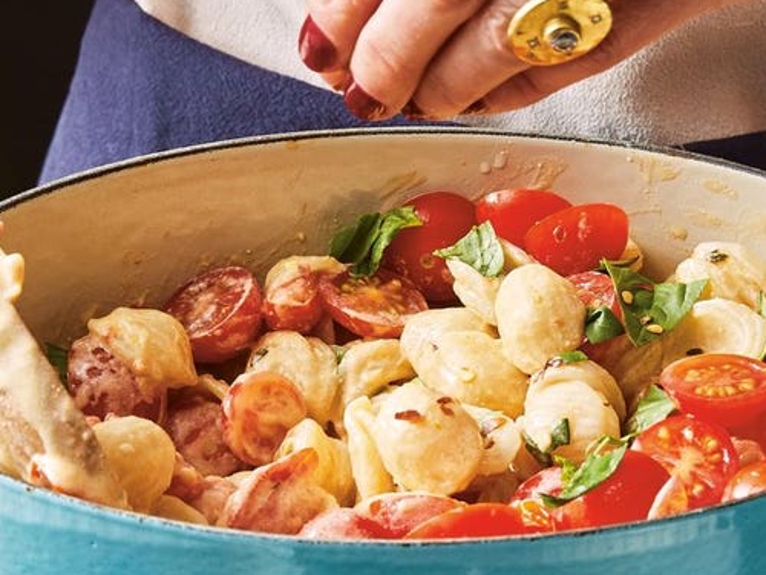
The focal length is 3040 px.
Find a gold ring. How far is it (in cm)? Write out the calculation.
Pixel: (556, 22)
Edge pixels: (507, 34), (608, 8)
Size in pixels = sqrt((608 - 507)**2 + (34 - 8)**2) = 104 px
Real size ~ 2.4 cm
Distance = focal length * real size / size in pixels = 3040 * 2.4 / 104 = 70.2 cm
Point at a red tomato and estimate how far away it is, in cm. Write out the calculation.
Pixel: (605, 496)
Edge pixels: (517, 500), (670, 477)
Size in pixels = sqrt((670 - 517)**2 + (500 - 477)**2) = 155 px
Real size ~ 3.4 cm
Distance = focal length * real size / size in pixels = 3040 * 3.4 / 155 = 66.7 cm
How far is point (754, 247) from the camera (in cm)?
79.0
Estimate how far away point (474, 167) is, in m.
0.810
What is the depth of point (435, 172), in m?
0.813
